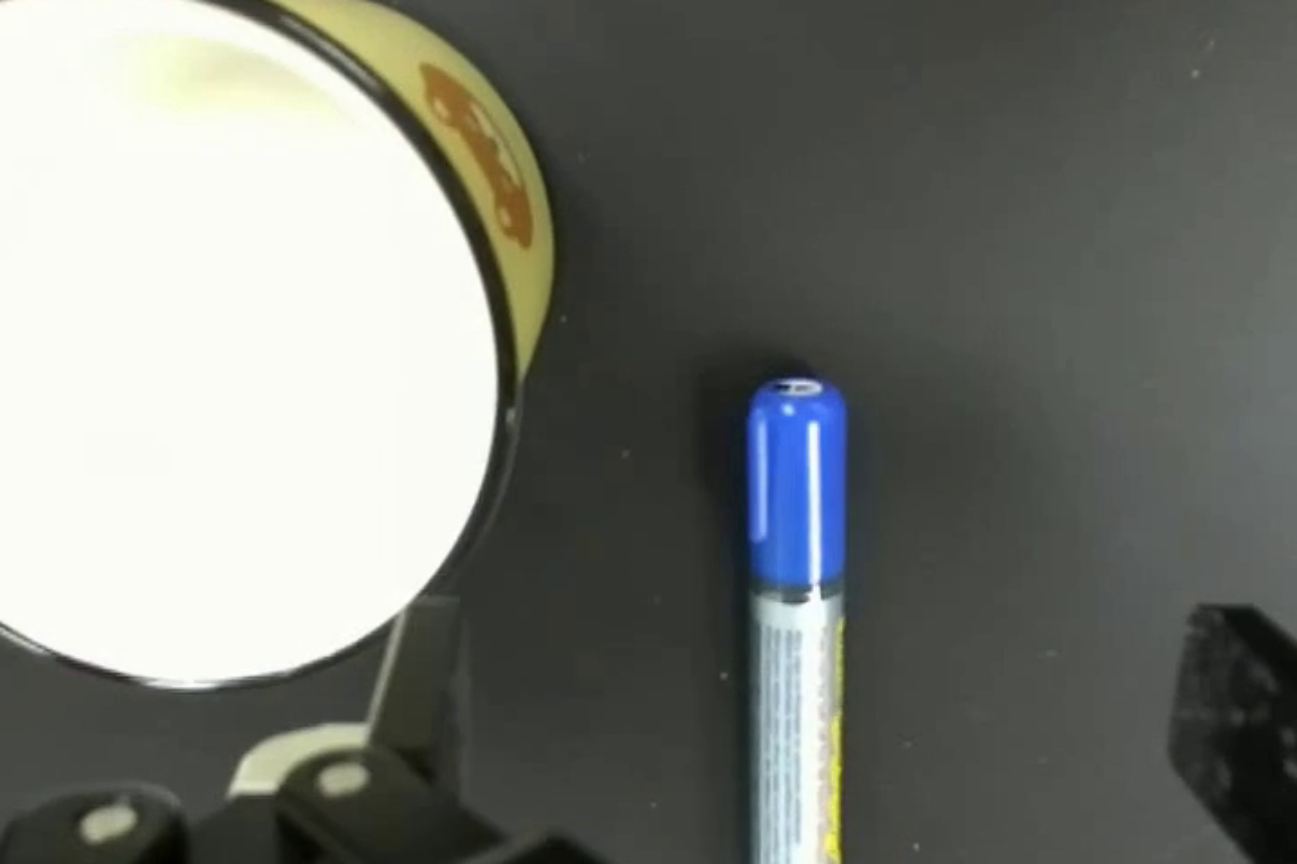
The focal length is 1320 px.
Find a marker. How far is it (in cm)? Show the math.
Location: (796, 432)
Edges: (754, 661), (843, 661)
Apparent size = 843 - 754 = 89 px
Real size ~ 1.6 cm
Distance from the camera = focal length * real size / apparent size = 1320 * 1.6 / 89 = 23.7 cm
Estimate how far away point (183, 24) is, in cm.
14.7
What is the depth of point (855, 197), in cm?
23.4
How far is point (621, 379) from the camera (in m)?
0.252
